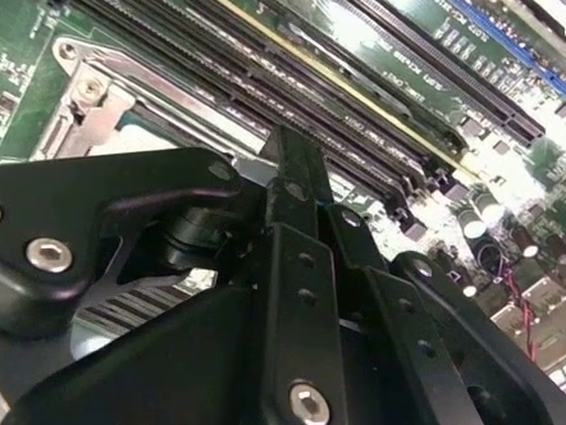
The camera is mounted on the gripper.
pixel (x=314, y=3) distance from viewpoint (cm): 15.7
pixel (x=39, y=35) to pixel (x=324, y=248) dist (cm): 12.4
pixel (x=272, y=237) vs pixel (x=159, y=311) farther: pixel (x=159, y=311)
